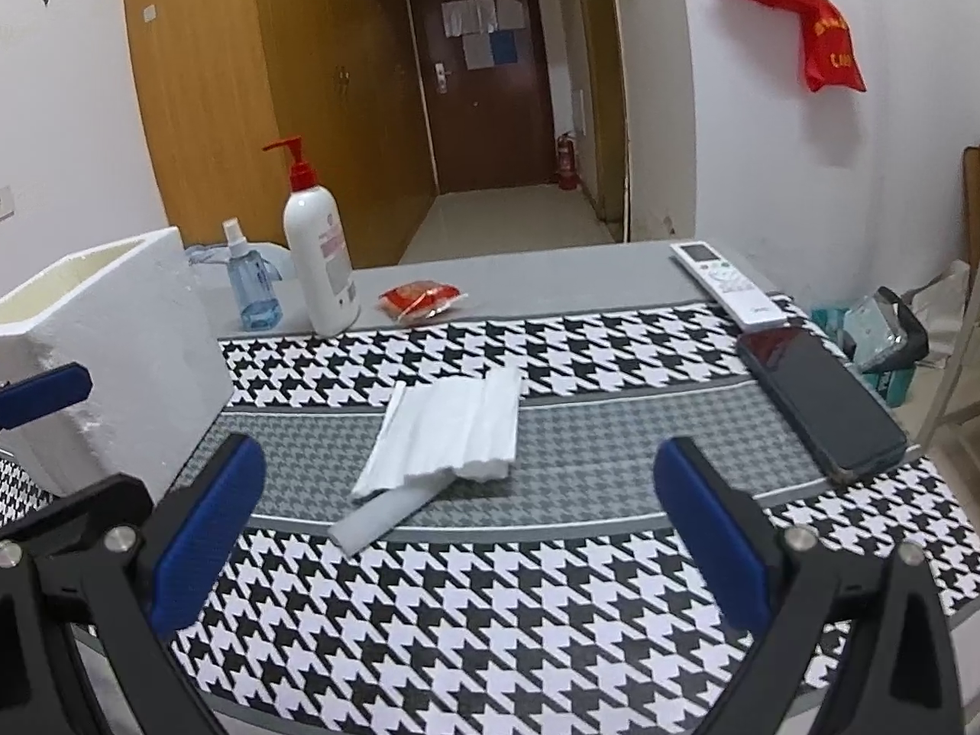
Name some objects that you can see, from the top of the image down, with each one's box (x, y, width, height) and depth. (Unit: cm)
- red fire extinguisher: [557, 133, 22, 57]; 359.8 cm
- white pump bottle: [264, 136, 95, 201]; 41.9 cm
- blue spray bottle: [223, 219, 60, 113]; 49.8 cm
- white remote control: [671, 241, 117, 91]; 36.4 cm
- red snack packet: [379, 280, 87, 44]; 45.5 cm
- black smartphone: [737, 327, 171, 157]; 22.0 cm
- white folded cloth: [351, 368, 171, 131]; 29.1 cm
- gray plastic stick: [328, 470, 128, 87]; 24.8 cm

